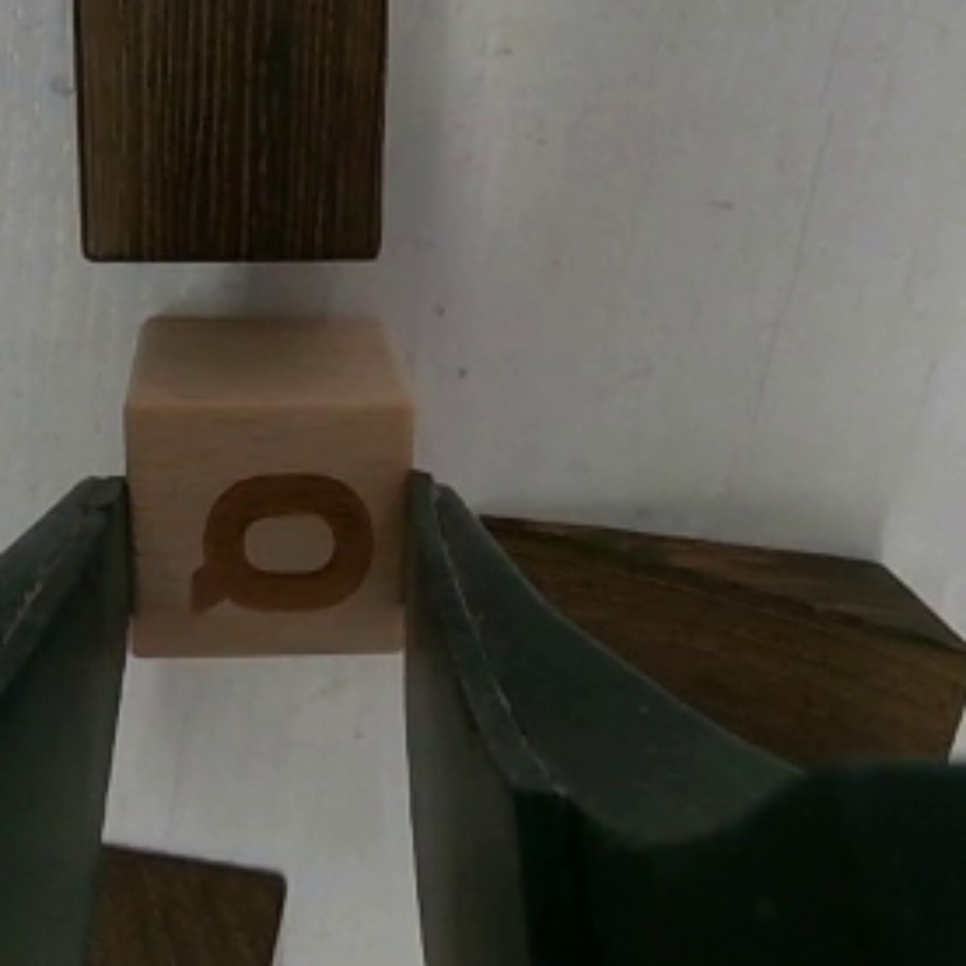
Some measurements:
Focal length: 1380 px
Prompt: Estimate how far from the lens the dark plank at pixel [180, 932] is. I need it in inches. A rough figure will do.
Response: I'd estimate 7 inches.

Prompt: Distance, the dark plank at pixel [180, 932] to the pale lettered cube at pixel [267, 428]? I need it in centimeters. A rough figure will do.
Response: My estimate is 9 centimeters.

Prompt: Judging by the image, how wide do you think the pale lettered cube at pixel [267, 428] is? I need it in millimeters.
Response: My estimate is 28 millimeters.

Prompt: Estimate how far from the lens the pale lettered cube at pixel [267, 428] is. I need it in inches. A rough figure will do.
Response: Estimated at 5 inches.

